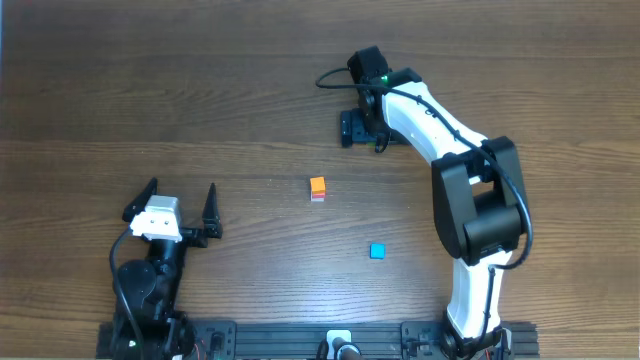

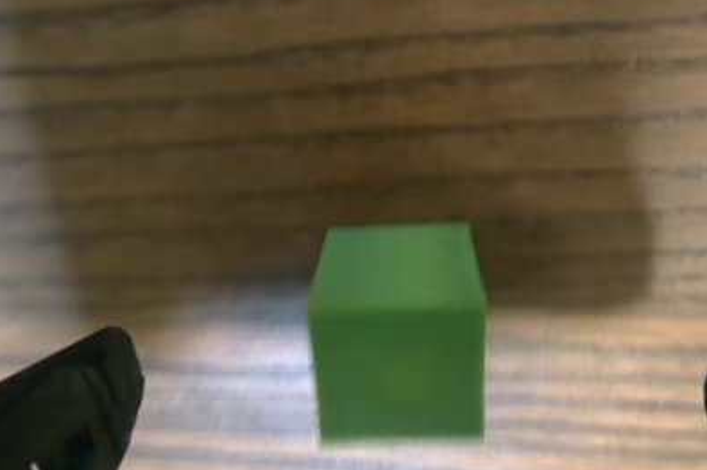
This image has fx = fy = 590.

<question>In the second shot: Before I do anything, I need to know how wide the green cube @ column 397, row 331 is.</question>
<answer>26 mm</answer>
